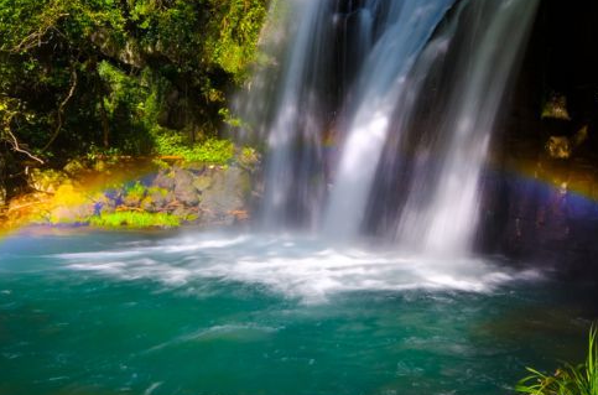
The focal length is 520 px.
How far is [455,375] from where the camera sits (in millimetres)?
4639

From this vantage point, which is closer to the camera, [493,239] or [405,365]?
[405,365]

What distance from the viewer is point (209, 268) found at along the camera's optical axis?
8248mm

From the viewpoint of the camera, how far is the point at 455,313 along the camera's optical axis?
20.4 feet

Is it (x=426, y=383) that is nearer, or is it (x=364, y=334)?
(x=426, y=383)

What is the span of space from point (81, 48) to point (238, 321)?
9816 millimetres

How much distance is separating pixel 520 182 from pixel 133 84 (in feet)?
33.1

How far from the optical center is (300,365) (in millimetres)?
4796

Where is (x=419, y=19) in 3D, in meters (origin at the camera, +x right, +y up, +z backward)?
(2.39, 3.58, -10.51)

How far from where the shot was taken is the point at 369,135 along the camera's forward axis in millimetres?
10520

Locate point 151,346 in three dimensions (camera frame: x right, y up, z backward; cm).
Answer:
(-147, -147, -513)

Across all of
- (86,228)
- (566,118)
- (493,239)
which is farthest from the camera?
(86,228)

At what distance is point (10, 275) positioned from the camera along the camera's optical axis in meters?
7.42

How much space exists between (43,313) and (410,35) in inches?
329

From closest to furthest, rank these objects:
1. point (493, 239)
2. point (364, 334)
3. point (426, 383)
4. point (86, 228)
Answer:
point (426, 383)
point (364, 334)
point (493, 239)
point (86, 228)

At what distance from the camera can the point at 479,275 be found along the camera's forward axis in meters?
7.72

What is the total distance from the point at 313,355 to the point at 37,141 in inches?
422

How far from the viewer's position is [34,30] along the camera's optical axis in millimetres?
11513

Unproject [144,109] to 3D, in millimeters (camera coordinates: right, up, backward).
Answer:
(-4272, 2426, -13896)

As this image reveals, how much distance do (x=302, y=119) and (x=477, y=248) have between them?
5.40 metres

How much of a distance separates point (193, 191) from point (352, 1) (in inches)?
228

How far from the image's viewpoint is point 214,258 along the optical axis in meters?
8.95

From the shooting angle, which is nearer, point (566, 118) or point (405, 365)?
point (405, 365)
